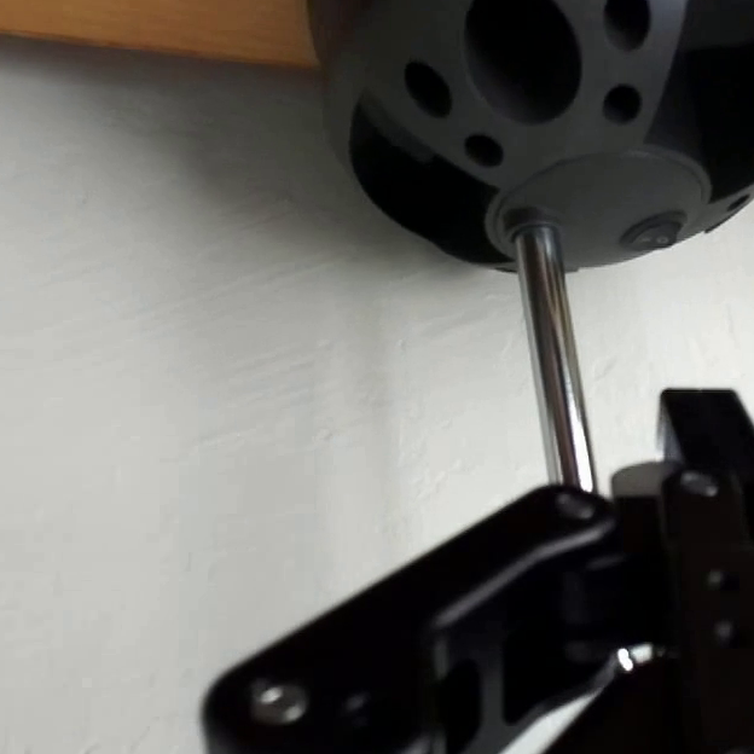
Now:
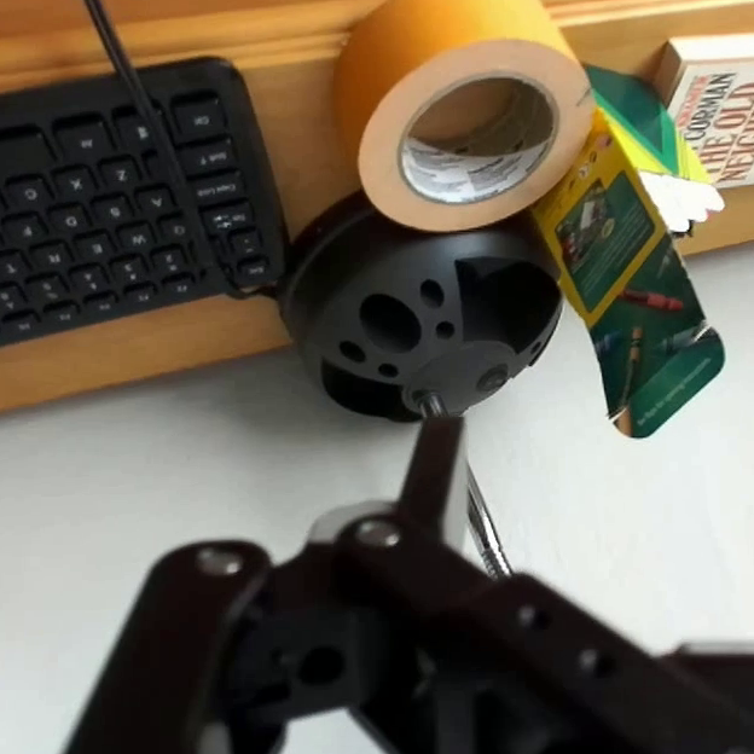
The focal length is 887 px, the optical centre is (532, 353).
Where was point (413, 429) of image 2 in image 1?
[467, 275]
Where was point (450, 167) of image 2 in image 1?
out of view
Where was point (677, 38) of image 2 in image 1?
out of view
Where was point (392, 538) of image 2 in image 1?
on the gripper
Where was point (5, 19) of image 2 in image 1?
out of view
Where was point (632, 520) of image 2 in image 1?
out of view
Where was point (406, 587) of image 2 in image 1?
on the gripper
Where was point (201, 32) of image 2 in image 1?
out of view
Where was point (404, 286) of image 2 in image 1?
out of view
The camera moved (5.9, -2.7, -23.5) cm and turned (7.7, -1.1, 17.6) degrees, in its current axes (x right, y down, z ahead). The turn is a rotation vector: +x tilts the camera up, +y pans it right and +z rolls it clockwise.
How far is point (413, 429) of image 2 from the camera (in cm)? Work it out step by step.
Match in image 1: (467, 275)
Lens distortion: small
With the camera's turn undone = (467, 275) rotated by (-7.7, 1.1, -17.6) degrees = (482, 413)
Disparity in x = 482 - 413 = 69 px
Pixels from centre = 482 - 532 = -50 px
Depth = (focal length * move right - pixels from centre * move ahead) / disparity = (887 * 5.9 - (-50) * (-23.5)) / 69 = (5233.3 - 1175) / 69 = 4058.3 / 69 = 58.8 cm
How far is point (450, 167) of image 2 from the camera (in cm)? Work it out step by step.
Match in image 1: out of view, so can't triangulate
Depth by eye ~ 46.0 cm
